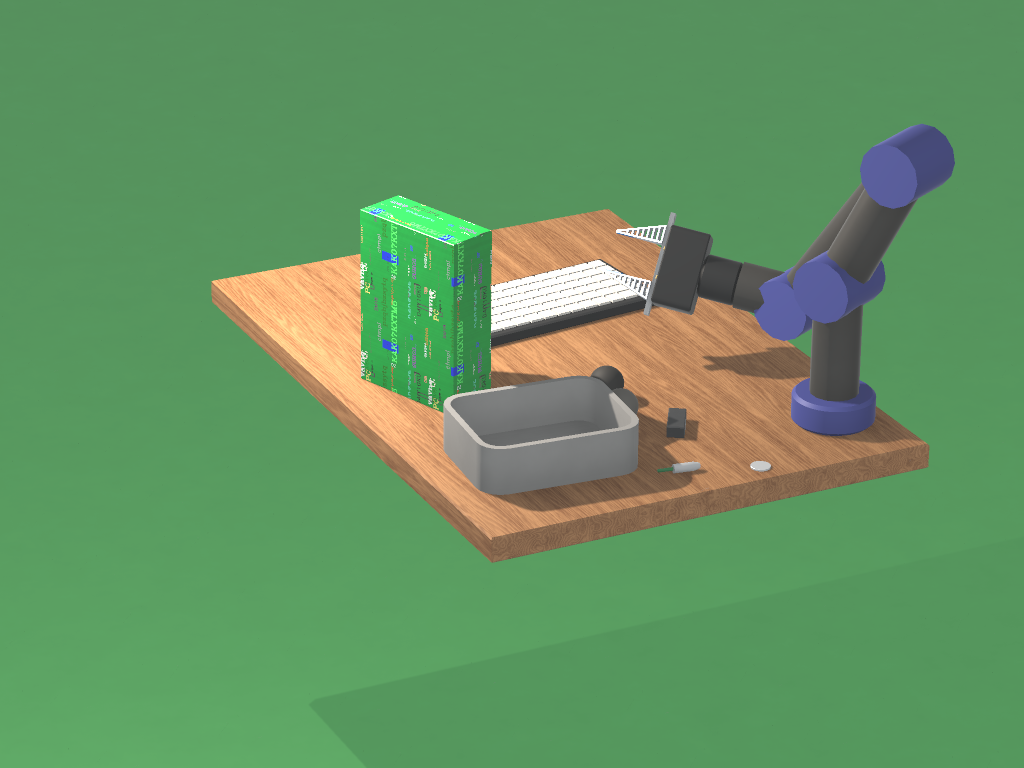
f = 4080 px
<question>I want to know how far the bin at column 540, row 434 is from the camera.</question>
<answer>Estimated at 4.52 meters.</answer>
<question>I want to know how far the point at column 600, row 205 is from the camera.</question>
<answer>Estimated at 6.96 meters.</answer>
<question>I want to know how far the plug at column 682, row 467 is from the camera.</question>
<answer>Estimated at 4.44 meters.</answer>
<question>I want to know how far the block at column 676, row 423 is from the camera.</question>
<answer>Estimated at 4.53 meters.</answer>
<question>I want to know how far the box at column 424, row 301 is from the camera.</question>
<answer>Estimated at 4.54 meters.</answer>
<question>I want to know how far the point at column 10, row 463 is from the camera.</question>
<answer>Estimated at 6.02 meters.</answer>
